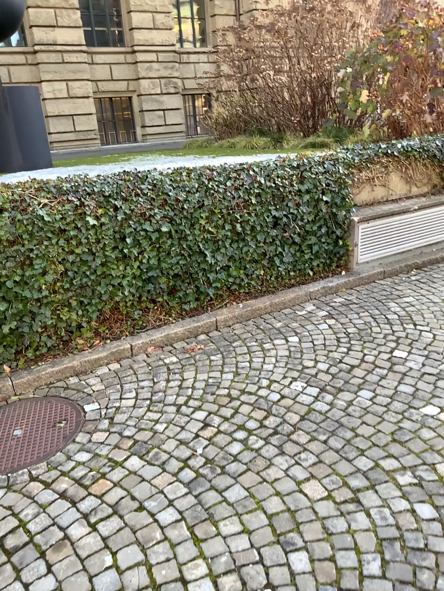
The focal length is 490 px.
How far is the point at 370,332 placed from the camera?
3.72m

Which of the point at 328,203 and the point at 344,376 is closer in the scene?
the point at 344,376

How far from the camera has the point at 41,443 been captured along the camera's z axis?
8.79ft

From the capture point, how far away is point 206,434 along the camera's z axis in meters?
2.65

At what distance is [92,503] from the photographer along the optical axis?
86.9 inches

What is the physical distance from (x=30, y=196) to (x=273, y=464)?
2.39m

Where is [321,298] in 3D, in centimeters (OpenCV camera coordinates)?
(90, 8, 440)

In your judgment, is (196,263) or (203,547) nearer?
(203,547)

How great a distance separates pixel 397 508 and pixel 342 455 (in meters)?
0.39

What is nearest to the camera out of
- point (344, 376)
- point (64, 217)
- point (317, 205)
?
point (344, 376)

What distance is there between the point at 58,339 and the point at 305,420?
1.91m

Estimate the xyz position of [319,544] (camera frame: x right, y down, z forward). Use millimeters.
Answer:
(383, 1001, 1914)

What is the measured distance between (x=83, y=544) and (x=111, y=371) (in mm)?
1475

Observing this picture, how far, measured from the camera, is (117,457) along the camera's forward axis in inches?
98.6

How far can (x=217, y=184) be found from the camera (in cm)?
411

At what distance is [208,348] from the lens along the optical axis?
3596 mm

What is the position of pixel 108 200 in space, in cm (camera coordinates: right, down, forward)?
(-83, -65, 363)

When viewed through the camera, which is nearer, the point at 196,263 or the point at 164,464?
the point at 164,464

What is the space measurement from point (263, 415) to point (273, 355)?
0.73m

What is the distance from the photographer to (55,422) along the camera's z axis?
2857mm

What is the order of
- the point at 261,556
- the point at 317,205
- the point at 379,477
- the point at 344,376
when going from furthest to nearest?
the point at 317,205 → the point at 344,376 → the point at 379,477 → the point at 261,556

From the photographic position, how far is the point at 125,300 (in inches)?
148

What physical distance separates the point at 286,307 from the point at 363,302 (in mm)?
673
